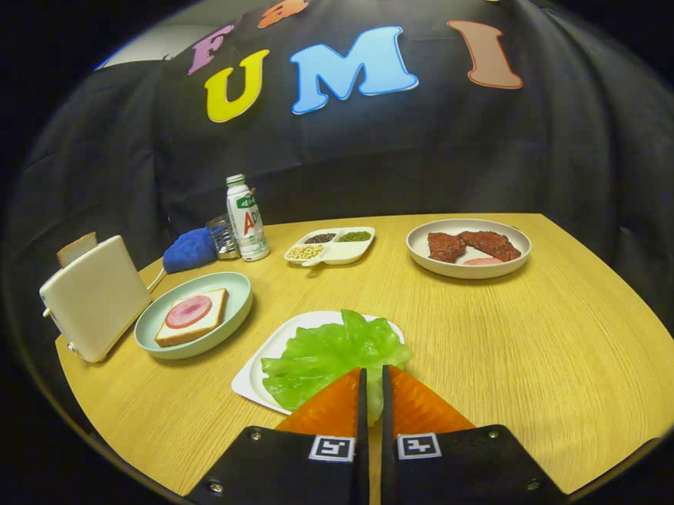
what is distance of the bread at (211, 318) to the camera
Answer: Roughly 28.8 cm.
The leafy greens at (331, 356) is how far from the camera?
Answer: Close to 15.9 cm.
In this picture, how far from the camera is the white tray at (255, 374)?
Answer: Somewhere near 20.3 cm.
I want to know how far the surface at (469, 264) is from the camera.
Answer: About 33.7 cm from the camera.
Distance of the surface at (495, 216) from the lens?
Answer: Roughly 52.6 cm.
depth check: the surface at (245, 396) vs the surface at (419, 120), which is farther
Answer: My answer is the surface at (419, 120).
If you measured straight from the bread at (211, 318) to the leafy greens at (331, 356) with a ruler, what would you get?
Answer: roughly 20.5 cm
